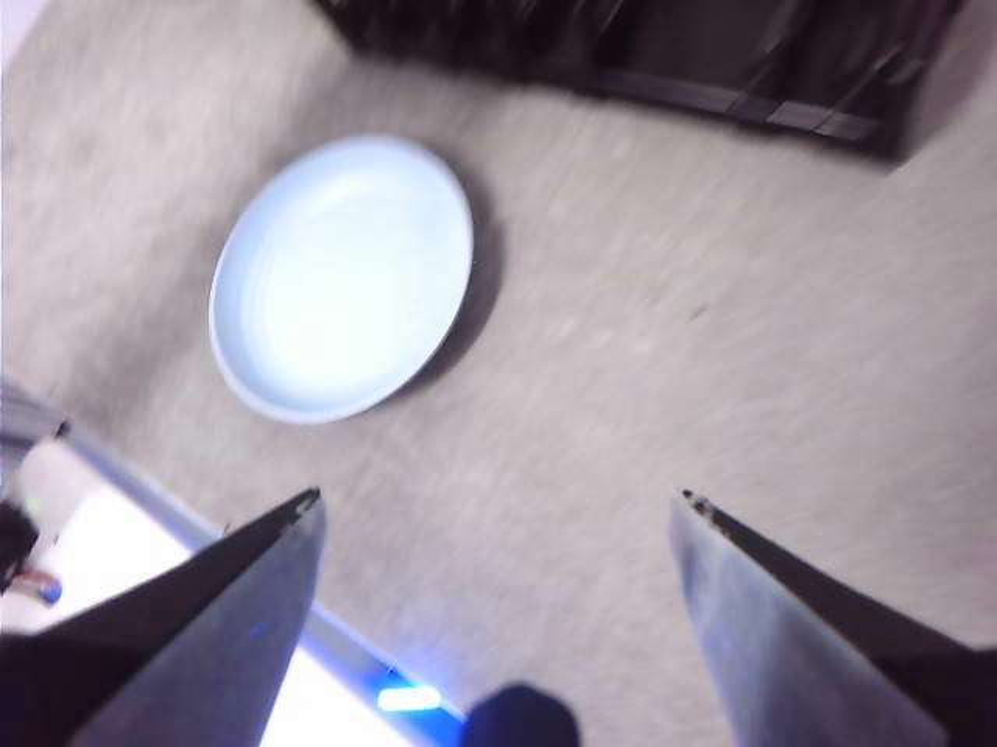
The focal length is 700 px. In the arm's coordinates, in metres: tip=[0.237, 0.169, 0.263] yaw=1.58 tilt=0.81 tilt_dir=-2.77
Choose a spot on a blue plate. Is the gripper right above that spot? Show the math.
Blue plate: pixel (343, 279)
Going straight down, the gripper lands at: (679, 595)
Offset right in the image ≈ -0.210 m
Offset up in the image ≈ 0.210 m
Image right, in the arm's axes = (cos(yaw), sin(yaw)) = (cos(1.58), sin(1.58)) = (-0.009, 1.000)
Image up, in the arm's axes = (-sin(yaw), cos(yaw)) = (-1.000, -0.009)
Move = offset right × image right + offset up × image up = -0.210 × (-0.009, 1.000) + 0.210 × (-1.000, -0.009) = (-0.208, -0.212) m
New position = tip + move = (0.237, 0.169) + (-0.208, -0.212) = (0.029, -0.043) m
Length of the move = √((-0.208)² + (-0.212)²) = 0.297 m
Lined up (within 0.02 m)? 0.297 ≥ 0.02, so no
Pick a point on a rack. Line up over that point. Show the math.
Rack: pixel (653, 45)
Going straight down, the gripper lands at: (679, 595)
Offset right in the image ≈ 0.013 m (measured in the arm's xy plane; from this camera angle, the point appears left of the landing spot)
Offset up in the image ≈ 0.330 m
Image right, in the arm's axes = (cos(yaw), sin(yaw)) = (cos(1.58), sin(1.58)) = (-0.009, 1.000)
Image up, in the arm's axes = (-sin(yaw), cos(yaw)) = (-1.000, -0.009)
Move = offset right × image right + offset up × image up = 0.013 × (-0.009, 1.000) + 0.330 × (-1.000, -0.009) = (-0.330, 0.010) m
New position = tip + move = (0.237, 0.169) + (-0.330, 0.010) = (-0.093, 0.179) m
Length of the move = √((-0.330)² + 0.010²) = 0.330 m
Lined up already (within 0.02 m)? 0.330 ≥ 0.02, so no
